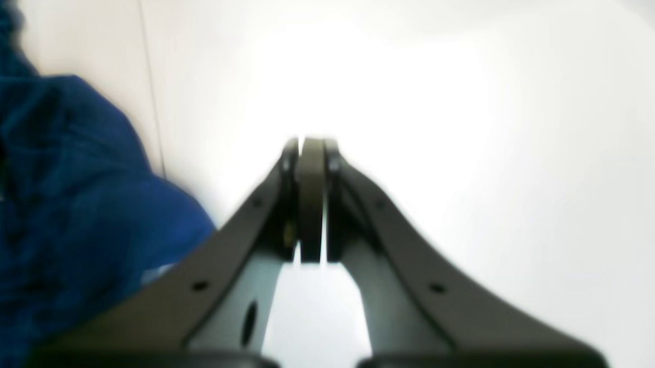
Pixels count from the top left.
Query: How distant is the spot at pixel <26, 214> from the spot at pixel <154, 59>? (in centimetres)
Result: 13.0cm
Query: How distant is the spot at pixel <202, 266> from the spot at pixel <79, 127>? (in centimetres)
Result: 18.6cm
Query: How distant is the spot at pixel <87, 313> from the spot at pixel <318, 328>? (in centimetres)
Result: 15.9cm
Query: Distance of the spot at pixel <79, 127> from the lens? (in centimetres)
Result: 18.3cm
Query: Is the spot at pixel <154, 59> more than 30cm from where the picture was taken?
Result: no
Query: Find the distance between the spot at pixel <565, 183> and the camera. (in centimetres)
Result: 23.7cm
